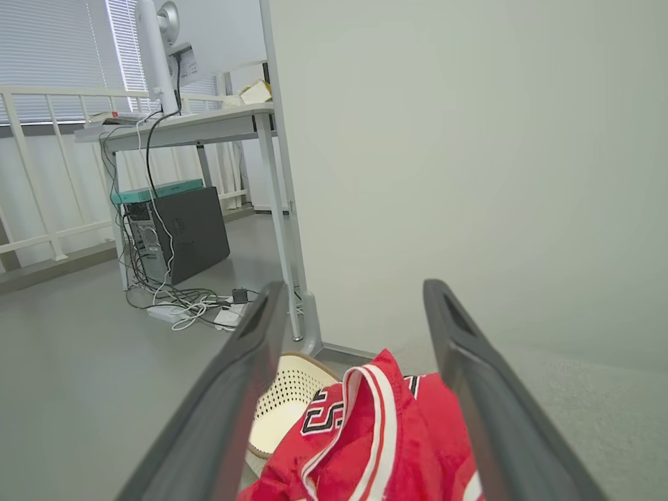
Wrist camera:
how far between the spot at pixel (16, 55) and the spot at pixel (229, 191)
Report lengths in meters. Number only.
1.62
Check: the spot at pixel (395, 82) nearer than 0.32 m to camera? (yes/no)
No
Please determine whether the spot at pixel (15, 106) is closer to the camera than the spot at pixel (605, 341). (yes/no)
No
